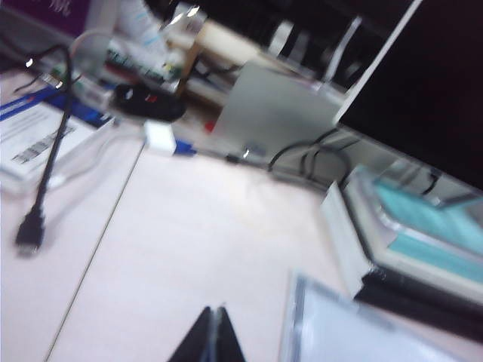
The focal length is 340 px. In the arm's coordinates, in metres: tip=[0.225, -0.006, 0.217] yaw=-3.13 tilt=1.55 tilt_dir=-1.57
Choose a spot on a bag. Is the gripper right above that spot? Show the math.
Bag: at (339, 332)
Going straight down, the gripper lands: below the picture
Gap right in the picture ≈ 0.215 m
Gap up in the picture ≈ 0.194 m
Picture right, in the arm's axes = (cos(yaw), sin(yaw)) = (cos(-3.13), sin(-3.13)) = (-1.000, -0.012)
Picture up, in the arm's axes = (-sin(yaw), cos(yaw)) = (0.012, -1.000)
Move = gap right × picture right + gap up × picture up = 0.215 × (-1.000, -0.012) + 0.194 × (0.012, -1.000) = (-0.213, -0.197) m
Target = tip + move = (0.225, -0.006) + (-0.213, -0.197) = (0.012, -0.203) m
Distance to move = √((-0.213)² + (-0.197)²) = 0.290 m
Lined up (within 0.02 m)? 0.290 ≥ 0.02, so no
